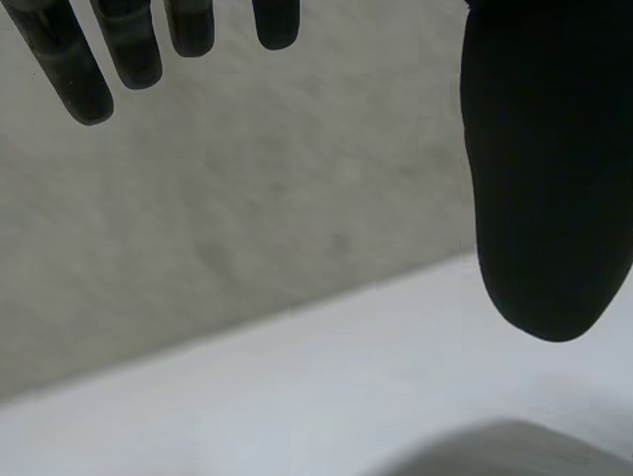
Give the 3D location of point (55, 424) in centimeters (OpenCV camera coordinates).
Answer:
(-25.7, 18.4, 50.4)

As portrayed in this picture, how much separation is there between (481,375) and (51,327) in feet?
1.51

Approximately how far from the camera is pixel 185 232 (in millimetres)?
638

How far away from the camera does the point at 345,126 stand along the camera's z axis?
0.72 m

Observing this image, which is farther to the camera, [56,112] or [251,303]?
[251,303]

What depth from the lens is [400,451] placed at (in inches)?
14.83

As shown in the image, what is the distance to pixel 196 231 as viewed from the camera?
64.3cm

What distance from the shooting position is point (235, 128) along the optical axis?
0.65m

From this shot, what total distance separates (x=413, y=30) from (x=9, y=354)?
667 millimetres

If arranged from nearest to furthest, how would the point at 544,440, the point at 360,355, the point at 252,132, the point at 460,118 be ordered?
the point at 544,440 → the point at 360,355 → the point at 252,132 → the point at 460,118

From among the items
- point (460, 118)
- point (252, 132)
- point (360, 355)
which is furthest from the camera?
point (460, 118)

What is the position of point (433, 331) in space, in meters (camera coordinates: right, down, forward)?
(0.125, 0.100, 0.571)

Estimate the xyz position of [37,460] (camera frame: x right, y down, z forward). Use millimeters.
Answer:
(-242, 194, 444)

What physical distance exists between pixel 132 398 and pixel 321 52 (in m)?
0.48

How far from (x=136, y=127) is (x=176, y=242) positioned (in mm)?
144

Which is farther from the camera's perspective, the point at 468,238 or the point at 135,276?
the point at 468,238

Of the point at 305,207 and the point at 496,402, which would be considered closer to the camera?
the point at 496,402

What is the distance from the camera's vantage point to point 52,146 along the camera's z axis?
559 millimetres

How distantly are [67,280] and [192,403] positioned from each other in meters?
0.21

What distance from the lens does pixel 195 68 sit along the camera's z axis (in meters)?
0.62

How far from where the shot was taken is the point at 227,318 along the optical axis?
67.4 centimetres

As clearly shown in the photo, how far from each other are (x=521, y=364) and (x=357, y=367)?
0.15 m

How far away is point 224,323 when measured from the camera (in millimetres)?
674
